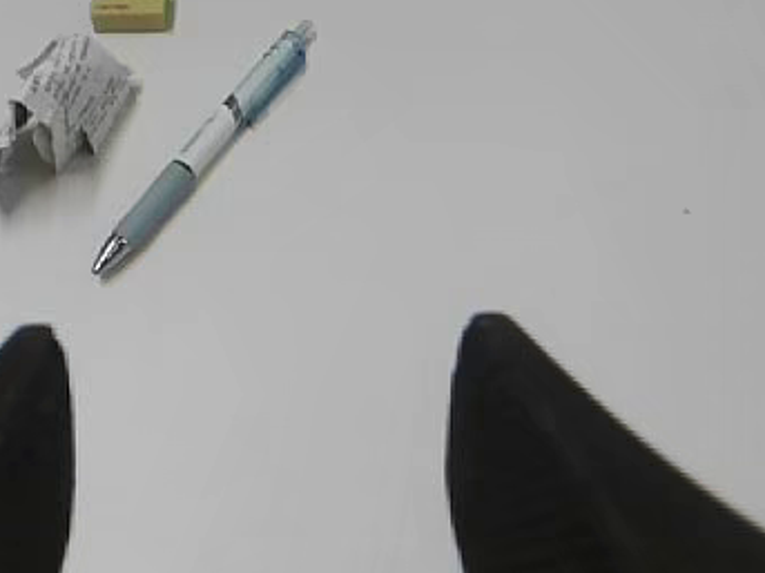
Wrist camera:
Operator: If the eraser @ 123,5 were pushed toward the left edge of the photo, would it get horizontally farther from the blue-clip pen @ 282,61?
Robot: yes
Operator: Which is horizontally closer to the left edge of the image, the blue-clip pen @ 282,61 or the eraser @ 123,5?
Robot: the eraser
